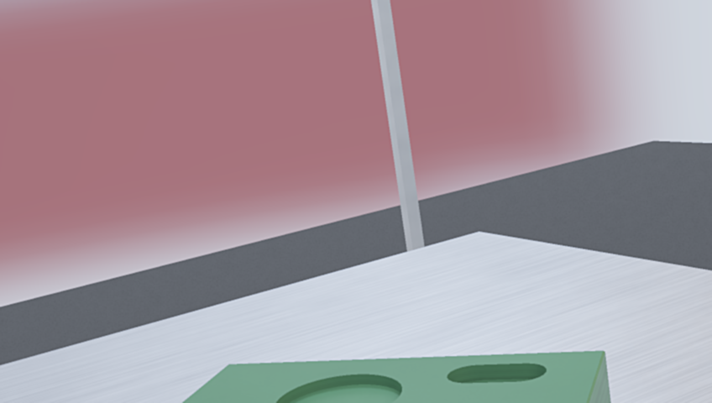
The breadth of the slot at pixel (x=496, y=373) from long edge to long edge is 1.5 cm.
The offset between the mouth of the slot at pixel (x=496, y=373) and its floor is 0.5 cm.
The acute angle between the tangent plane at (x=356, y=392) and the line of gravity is 90 degrees.
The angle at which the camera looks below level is 10 degrees.
